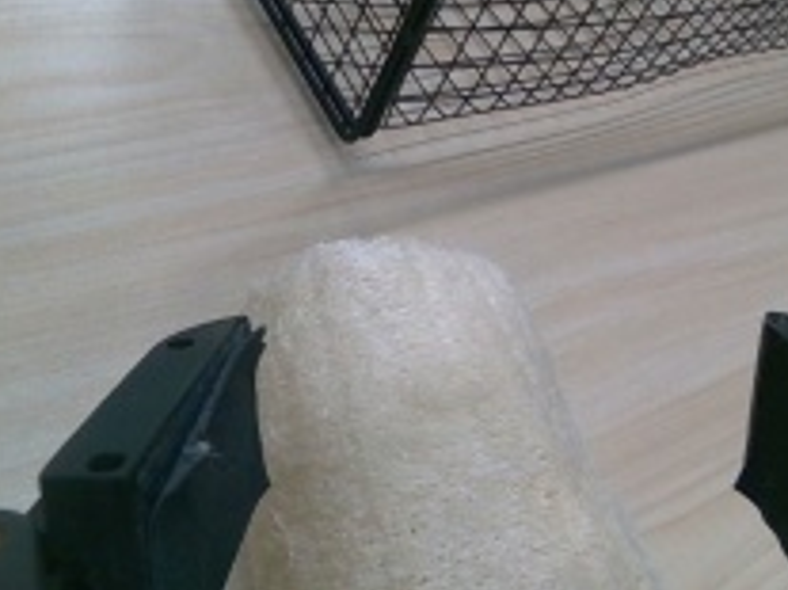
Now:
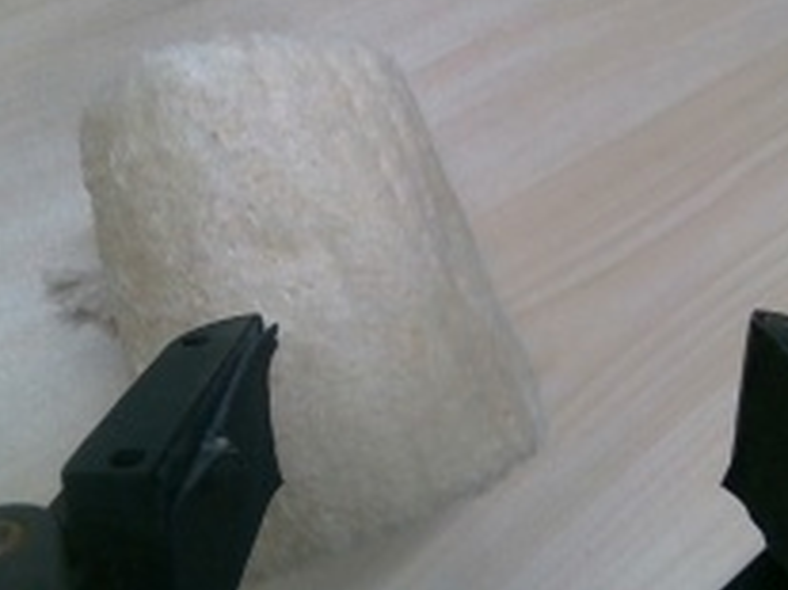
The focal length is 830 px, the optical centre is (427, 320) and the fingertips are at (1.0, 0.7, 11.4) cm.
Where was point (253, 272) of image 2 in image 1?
[402, 425]
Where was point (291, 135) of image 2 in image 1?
[440, 315]
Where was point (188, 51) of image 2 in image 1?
[356, 245]
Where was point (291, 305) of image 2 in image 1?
[437, 458]
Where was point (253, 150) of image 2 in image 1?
[408, 323]
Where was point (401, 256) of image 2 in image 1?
[536, 425]
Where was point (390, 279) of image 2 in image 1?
[526, 443]
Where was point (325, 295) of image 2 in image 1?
[468, 451]
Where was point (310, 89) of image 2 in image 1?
[455, 284]
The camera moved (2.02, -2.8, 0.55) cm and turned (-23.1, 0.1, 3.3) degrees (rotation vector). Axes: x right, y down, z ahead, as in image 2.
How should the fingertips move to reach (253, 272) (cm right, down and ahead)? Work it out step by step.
In image 1: (402, 425)
Lens distortion: small
Corrected for the turn = (402, 425) rotated by (23.1, -0.1, -3.3) degrees = (396, 85)
Shift in y = 85 - 272 = -187 px
Pixels from centre = 85 - 320 = -235 px
Depth = (focal length * move down - pixels from centre * move ahead) / shift = (830 * (-2.8) - (-235) * 0.55) / (-187) = (-2324 - (-129.25)) / (-187) = -2194.75 / (-187) = 11.7 cm
Right of the camera = (x - centre x) * depth / focal length = (253 - 427) * 11.7 / 830 = -2.5 cm
Down from the camera = (y - centre y) * depth / focal length = (272 - 320) * 11.7 / 830 = -0.7 cm
From the fingertips = (right, down, depth) - fingertips = (-2.5, -0.7, 11.7) - (1.0, 0.7, 11.4) = (-3.5, -1.4, 0.3) cm
Would the fingertips close on that exact spot? maybe
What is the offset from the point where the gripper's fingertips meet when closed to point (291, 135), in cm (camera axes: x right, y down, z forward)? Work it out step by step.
In image 1: (440, 315)
Lens distortion: small
Corrected for the turn = (440, 315) rotated by (23.1, -0.1, -3.3) degrees = (429, -41)
Shift in y = -41 - 135 = -176 px
Pixels from centre = -41 - 320 = -361 px
Depth = (focal length * move down - pixels from centre * move ahead) / shift = (830 * (-2.8) - (-361) * 0.55) / (-176) = (-2324 - (-198.55)) / (-176) = -2125.45 / (-176) = 12.1 cm
Right of the camera = (x - centre x) * depth / focal length = (291 - 427) * 12.1 / 830 = -2.0 cm
Down from the camera = (y - centre y) * depth / focal length = (135 - 320) * 12.1 / 830 = -2.7 cm
From the fingertips = (right, down, depth) - fingertips = (-2.0, -2.7, 12.1) - (1.0, 0.7, 11.4) = (-3.0, -3.4, 0.7) cm
Would the fingertips close on that exact spot? no
